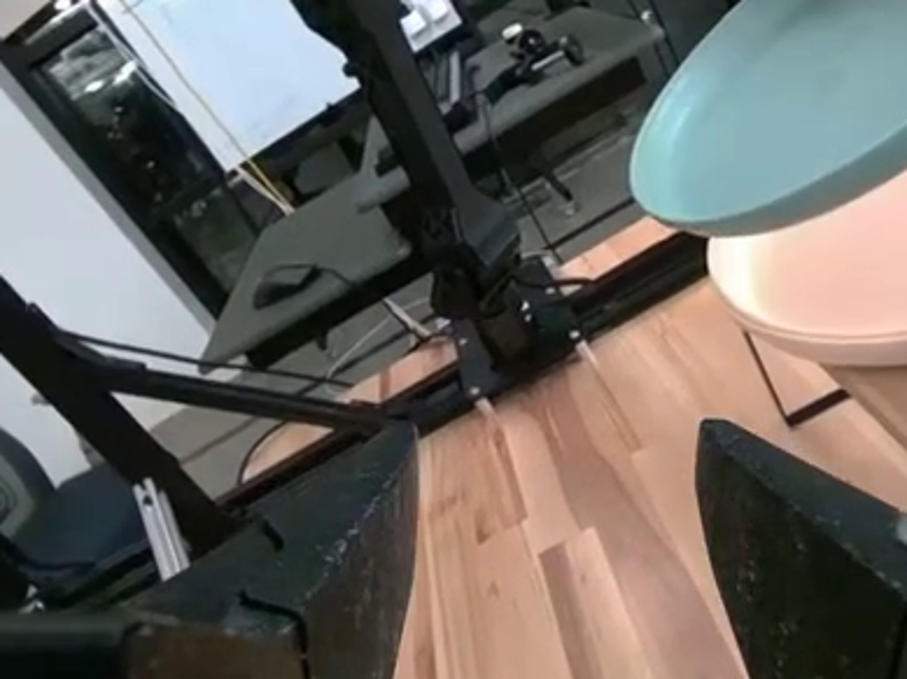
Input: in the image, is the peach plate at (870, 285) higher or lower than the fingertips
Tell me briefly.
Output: In the image, the peach plate at (870, 285) appears higher than the fingertips.
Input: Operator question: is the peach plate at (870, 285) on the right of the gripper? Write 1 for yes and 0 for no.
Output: 1
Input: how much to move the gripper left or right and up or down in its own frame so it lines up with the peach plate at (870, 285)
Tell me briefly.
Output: The gripper should go 0.16 m right and 0.05 m down.
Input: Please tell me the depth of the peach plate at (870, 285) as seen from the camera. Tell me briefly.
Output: The peach plate at (870, 285) sits 0.34 m from the camera.
